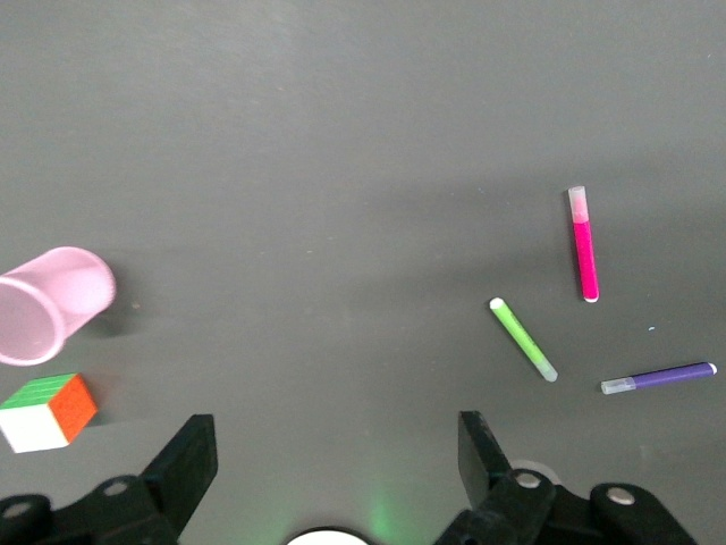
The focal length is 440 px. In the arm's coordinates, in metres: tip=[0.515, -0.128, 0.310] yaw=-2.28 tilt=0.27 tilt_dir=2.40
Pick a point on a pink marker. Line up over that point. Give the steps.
Pink marker: at (579, 203)
Going straight down, the gripper lands at: (357, 230)
Gap right in the image ~ 0.224 m
Gap up in the image ~ 0.025 m
Image right, in the arm's axes = (cos(yaw), sin(yaw)) = (cos(-2.28), sin(-2.28)) = (-0.651, -0.759)
Image up, in the arm's axes = (-sin(yaw), cos(yaw)) = (0.759, -0.651)
Move = gap right * image right + gap up * image up = 0.224 * (-0.651, -0.759) + 0.025 * (0.759, -0.651) = (-0.127, -0.186) m
Goal = tip + move = (0.515, -0.128) + (-0.127, -0.186) = (0.388, -0.314) m
Distance to move = sqrt((-0.127)**2 + (-0.186)**2) = 0.225 m
Lined up before the move (within 0.02 m)? 0.225 >= 0.02, so no
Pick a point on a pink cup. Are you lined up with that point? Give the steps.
Pink cup: at (61, 288)
Going straight down, the gripper lands at: (357, 230)
Gap right in the image ~ -0.280 m
Gap up in the image ~ -0.033 m
Image right, in the arm's axes = (cos(yaw), sin(yaw)) = (cos(-2.28), sin(-2.28)) = (-0.651, -0.759)
Image up, in the arm's axes = (-sin(yaw), cos(yaw)) = (0.759, -0.651)
Move = gap right * image right + gap up * image up = -0.280 * (-0.651, -0.759) + (-0.033) * (0.759, -0.651) = (0.157, 0.234) m
Goal = tip + move = (0.515, -0.128) + (0.157, 0.234) = (0.672, 0.106) m
Distance to move = sqrt(0.157**2 + 0.234**2) = 0.282 m
Lined up (within 0.02 m)? 0.282 >= 0.02, so no
